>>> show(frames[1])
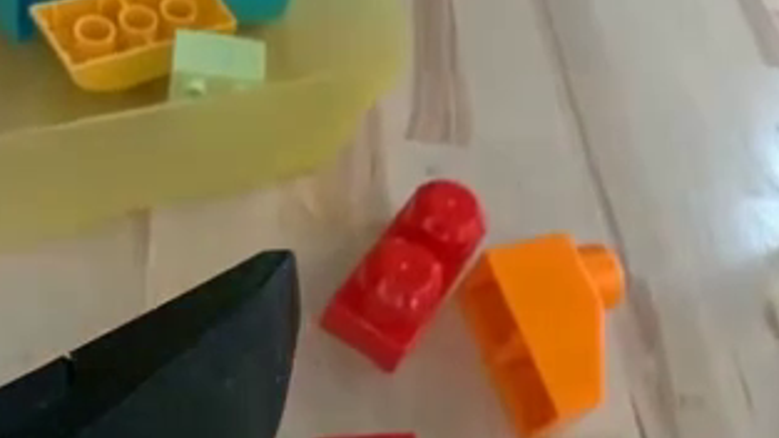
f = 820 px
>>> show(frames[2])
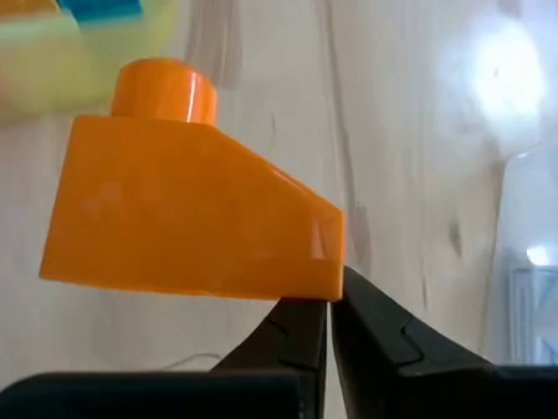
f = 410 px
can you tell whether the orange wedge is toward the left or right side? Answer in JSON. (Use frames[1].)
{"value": "right"}
